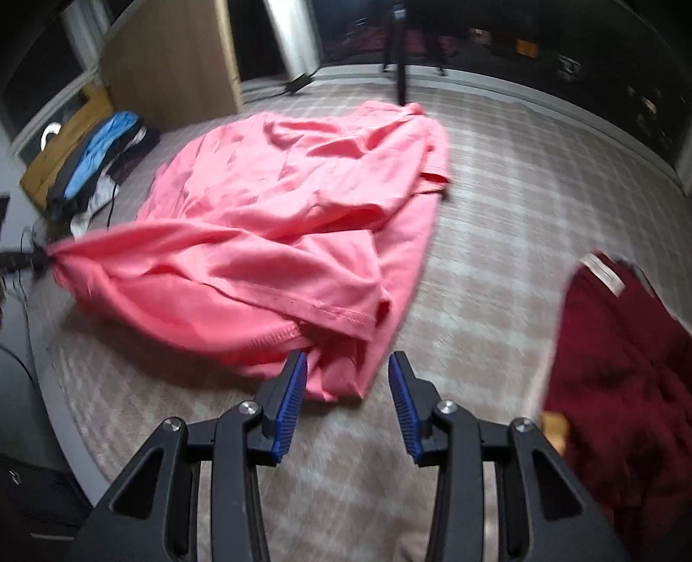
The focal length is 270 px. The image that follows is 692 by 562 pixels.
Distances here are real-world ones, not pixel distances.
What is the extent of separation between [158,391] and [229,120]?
1.568ft

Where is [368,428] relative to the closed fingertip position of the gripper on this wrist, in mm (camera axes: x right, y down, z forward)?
(12, 45, 5)

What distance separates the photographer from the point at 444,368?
145mm

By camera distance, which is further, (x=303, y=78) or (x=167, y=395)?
(x=303, y=78)

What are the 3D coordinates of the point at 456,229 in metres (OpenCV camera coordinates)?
(0.089, -0.045, 0.194)

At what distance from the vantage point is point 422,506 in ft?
0.34

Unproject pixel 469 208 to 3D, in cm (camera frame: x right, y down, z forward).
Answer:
(10.7, -6.6, 20.2)

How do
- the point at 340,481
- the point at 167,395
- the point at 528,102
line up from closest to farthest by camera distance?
the point at 340,481 < the point at 167,395 < the point at 528,102

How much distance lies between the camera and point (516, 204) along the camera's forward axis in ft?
0.65

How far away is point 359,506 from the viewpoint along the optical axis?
110 millimetres

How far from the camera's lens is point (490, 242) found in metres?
0.18

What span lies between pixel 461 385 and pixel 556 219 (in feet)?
0.60

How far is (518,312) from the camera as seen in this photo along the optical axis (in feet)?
0.49

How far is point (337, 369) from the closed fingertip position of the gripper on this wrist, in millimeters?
18

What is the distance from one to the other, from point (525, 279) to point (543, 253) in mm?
36

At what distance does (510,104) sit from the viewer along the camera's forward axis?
0.31 metres

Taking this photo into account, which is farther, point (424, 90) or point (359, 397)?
point (424, 90)

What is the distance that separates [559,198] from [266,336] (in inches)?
11.64

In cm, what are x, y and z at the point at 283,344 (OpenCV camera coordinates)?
(-3.6, 3.4, 14.6)

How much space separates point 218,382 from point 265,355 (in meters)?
0.05

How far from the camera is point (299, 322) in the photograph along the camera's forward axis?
0.481 ft

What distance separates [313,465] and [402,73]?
0.45m

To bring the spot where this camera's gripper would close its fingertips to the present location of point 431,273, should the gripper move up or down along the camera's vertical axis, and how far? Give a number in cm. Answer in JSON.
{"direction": "up", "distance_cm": 4.5}

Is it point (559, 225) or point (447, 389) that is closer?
point (447, 389)

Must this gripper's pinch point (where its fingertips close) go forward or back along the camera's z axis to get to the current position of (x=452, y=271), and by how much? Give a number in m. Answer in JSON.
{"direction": "forward", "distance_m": 0.047}

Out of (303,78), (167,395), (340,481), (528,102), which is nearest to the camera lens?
(340,481)

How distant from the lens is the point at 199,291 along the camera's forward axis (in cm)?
14.8
